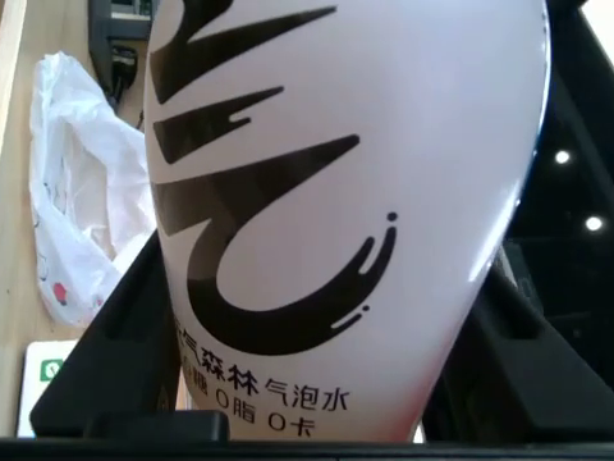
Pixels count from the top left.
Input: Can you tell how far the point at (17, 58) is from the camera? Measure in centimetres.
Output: Roughly 32.5 cm.
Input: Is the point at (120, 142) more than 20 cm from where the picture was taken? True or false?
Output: True
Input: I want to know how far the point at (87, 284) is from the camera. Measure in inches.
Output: I'd say 16.7 in.
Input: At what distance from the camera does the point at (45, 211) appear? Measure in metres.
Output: Close to 0.356 m.
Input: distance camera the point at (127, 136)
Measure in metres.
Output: That's 0.569 m.
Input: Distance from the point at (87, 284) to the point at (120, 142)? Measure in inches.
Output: The distance is about 9.5 in.
